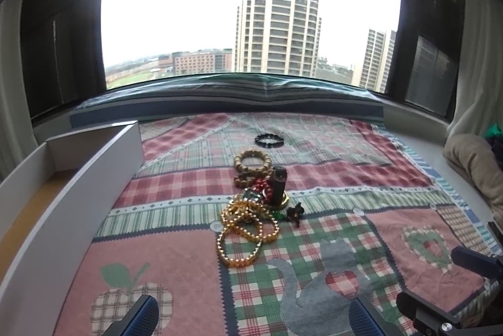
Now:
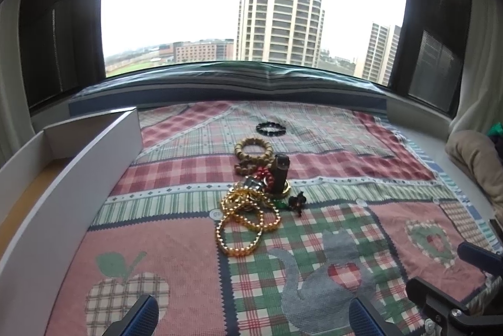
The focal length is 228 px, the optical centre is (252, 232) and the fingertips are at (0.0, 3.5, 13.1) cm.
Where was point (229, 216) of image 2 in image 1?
[229, 228]
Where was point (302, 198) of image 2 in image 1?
[300, 209]
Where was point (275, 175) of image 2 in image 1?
[273, 187]
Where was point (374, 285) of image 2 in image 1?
[371, 292]
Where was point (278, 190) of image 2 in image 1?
[276, 202]
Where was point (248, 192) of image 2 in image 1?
[247, 204]
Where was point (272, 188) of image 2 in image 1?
[271, 199]
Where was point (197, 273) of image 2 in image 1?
[199, 283]
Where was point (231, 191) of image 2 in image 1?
[231, 203]
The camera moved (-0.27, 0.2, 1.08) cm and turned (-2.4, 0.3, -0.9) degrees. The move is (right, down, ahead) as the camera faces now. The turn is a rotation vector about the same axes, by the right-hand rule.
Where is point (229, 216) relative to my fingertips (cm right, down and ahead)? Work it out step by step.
Same point in image 1: (229, 228)
Lens distortion: small
Without the rotation = (229, 228) rotated by (2.4, -0.3, 0.9) degrees = (228, 218)
Parallax in y = 218 - 216 = 2 px, too small to triangulate
Depth ≈ 31.7 cm
Right of the camera = (x - centre x) * depth / focal length = (229 - 252) * 31.7 / 228 = -3.2 cm
Down from the camera = (y - centre y) * depth / focal length = (216 - 232) * 31.7 / 228 = -2.2 cm
From the fingertips = (right, down, depth) - fingertips = (-3.2, -2.2, 31.7) - (0.0, 3.5, 13.1) = (-3.2, -5.7, 18.6) cm
Between the fingers? no
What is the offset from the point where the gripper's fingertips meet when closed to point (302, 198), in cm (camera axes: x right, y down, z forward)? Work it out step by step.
Same point in image 1: (300, 209)
Lens distortion: small
Without the rotation = (300, 209) rotated by (2.4, -0.3, 0.9) degrees = (299, 200)
Parallax in x = 299 - 302 = -3 px, too small to triangulate
Depth ≈ 33.8 cm
Right of the camera ≈ 7.5 cm
Down from the camera ≈ -5.2 cm
From the fingertips = (right, down, depth) - fingertips = (7.5, -5.2, 33.8) - (0.0, 3.5, 13.1) = (7.5, -8.7, 20.7) cm
Between the fingers? no
